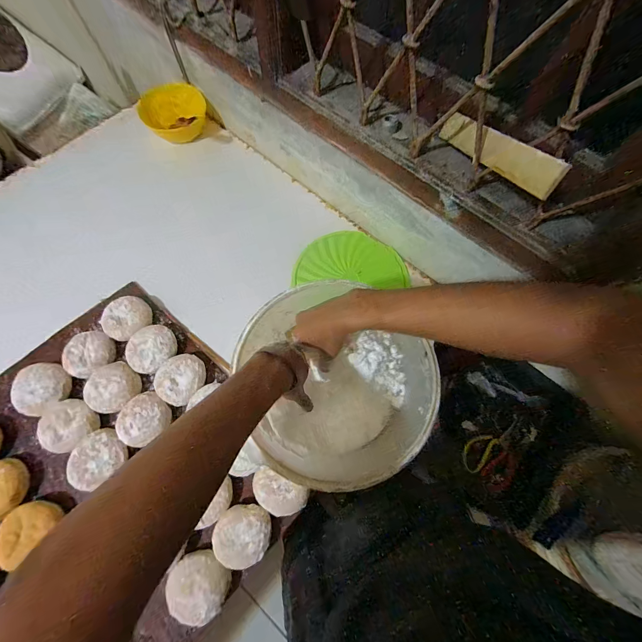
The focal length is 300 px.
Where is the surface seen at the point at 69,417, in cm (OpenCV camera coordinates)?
(-44.2, 17.0, 53.1)

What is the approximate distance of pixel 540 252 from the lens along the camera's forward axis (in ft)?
1.53

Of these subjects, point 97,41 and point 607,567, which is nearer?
point 607,567

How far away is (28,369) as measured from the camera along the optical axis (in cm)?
53.0

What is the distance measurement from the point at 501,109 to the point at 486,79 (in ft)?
0.43

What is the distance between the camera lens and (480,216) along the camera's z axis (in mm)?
489

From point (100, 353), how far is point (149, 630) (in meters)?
0.44

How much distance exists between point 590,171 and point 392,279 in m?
0.35

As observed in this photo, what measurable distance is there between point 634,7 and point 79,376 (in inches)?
35.86

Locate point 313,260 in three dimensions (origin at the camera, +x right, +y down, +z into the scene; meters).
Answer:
(-0.017, -0.133, 0.669)

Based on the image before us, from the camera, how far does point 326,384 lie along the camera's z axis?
1.675 ft

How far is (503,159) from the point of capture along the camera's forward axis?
15.72 inches

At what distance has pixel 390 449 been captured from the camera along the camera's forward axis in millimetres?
479

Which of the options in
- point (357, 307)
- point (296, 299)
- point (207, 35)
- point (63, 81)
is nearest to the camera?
point (357, 307)

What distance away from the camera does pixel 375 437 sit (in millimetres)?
492

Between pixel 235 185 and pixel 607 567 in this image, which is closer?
pixel 607 567

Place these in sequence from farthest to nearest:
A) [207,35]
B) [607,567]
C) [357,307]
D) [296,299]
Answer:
[207,35] > [607,567] > [296,299] > [357,307]

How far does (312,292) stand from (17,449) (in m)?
0.58

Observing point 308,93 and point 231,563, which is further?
point 308,93

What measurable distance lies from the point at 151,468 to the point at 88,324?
1.783 ft

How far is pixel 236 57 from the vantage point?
604mm

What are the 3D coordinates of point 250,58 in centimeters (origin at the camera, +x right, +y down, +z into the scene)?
(-13.7, -50.6, 58.3)

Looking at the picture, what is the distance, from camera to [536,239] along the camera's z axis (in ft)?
1.51
